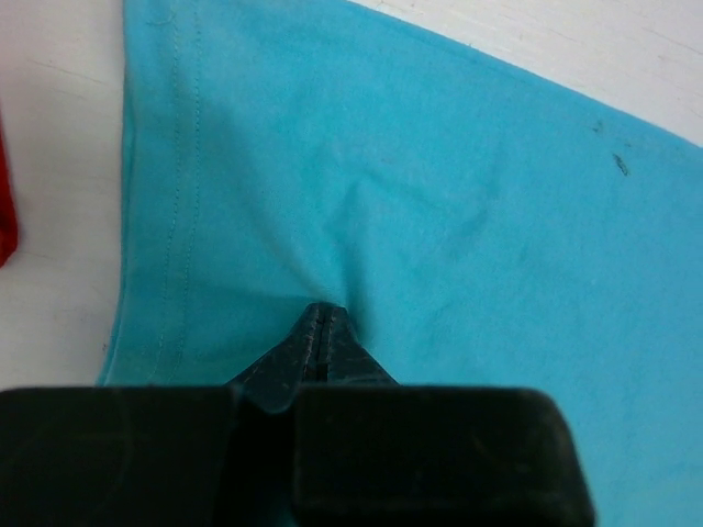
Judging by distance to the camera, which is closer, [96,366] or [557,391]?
[96,366]

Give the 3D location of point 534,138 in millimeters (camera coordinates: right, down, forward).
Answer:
(72, -48, 160)

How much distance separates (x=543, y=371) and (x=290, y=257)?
0.108m

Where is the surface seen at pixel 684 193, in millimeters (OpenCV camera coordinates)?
(141, -30, 176)

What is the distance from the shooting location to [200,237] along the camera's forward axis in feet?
0.461

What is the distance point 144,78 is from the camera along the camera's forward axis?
132 millimetres

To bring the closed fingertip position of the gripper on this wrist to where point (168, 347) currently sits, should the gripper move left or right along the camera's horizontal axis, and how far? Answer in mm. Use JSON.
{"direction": "left", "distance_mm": 52}

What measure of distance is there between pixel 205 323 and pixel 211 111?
0.226 feet

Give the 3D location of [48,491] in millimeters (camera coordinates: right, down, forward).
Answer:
(-21, 16, 30)

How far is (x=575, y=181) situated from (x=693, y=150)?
0.056 m

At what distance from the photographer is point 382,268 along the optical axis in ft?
0.496

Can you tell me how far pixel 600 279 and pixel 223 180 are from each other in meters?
0.148

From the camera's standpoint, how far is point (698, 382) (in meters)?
0.186

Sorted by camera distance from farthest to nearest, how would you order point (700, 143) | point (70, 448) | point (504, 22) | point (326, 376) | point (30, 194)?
point (700, 143) → point (504, 22) → point (30, 194) → point (326, 376) → point (70, 448)

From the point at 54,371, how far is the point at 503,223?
16.2 centimetres

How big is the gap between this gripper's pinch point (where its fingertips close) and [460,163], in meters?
0.073

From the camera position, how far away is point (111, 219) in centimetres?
13.5

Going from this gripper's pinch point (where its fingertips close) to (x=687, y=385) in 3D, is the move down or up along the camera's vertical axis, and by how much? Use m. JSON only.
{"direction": "down", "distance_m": 0.034}

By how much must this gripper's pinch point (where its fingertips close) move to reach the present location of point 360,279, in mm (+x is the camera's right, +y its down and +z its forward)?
(11, -13, 1)

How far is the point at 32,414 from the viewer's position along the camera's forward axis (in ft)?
0.111

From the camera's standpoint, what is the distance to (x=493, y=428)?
1.29 inches

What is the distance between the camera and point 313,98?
0.470 ft

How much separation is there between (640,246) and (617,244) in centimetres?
1.1

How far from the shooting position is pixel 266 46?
5.45 inches

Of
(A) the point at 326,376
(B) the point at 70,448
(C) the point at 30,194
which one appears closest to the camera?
(B) the point at 70,448

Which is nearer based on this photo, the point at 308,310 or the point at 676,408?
the point at 308,310
